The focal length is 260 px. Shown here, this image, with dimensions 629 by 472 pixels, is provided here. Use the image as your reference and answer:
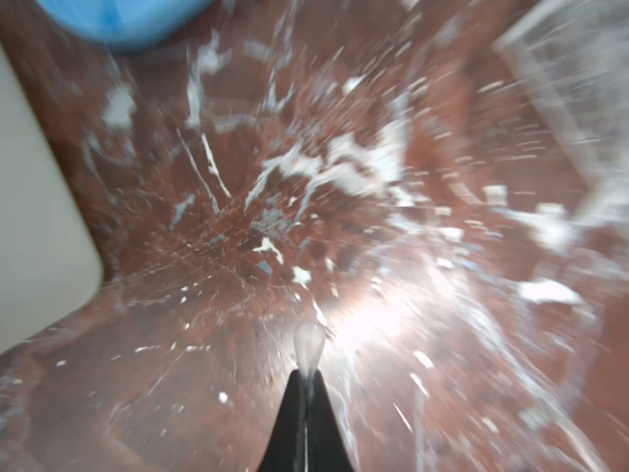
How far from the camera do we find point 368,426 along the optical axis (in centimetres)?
15.7

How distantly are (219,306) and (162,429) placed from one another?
0.274 feet

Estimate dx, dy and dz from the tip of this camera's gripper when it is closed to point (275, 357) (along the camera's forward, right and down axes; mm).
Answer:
(58, -19, 14)

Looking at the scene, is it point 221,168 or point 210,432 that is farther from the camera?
point 210,432

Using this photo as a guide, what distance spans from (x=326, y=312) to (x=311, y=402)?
7.2 centimetres

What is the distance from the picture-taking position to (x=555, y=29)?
0.415 ft

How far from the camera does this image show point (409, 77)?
0.132 metres

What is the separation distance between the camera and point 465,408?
15.6 centimetres

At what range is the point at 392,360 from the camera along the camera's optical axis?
152mm

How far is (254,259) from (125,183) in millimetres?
78

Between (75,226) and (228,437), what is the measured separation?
0.140 metres

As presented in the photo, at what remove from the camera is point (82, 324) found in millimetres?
149

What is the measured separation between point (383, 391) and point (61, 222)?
7.29 inches

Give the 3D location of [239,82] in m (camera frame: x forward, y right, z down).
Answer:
(0.132, -0.038, -0.072)

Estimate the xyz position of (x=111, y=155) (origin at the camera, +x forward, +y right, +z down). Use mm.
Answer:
(136, -107, -40)

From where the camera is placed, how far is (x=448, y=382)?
0.503ft

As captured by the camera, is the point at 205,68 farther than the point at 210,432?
No

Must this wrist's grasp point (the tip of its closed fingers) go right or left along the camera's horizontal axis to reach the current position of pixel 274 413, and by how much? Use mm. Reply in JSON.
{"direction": "left", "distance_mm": 20}

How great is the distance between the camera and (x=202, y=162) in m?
0.137

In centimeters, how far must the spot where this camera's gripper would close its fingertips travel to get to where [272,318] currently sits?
5.8

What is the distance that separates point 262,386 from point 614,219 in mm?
206

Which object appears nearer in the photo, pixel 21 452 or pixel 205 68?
pixel 205 68

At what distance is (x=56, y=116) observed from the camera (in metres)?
0.133

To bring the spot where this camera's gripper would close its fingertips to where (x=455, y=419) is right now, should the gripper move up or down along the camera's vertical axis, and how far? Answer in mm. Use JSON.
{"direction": "down", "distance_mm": 49}

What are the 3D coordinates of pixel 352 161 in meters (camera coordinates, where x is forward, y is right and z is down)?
(0.137, 0.019, -0.036)
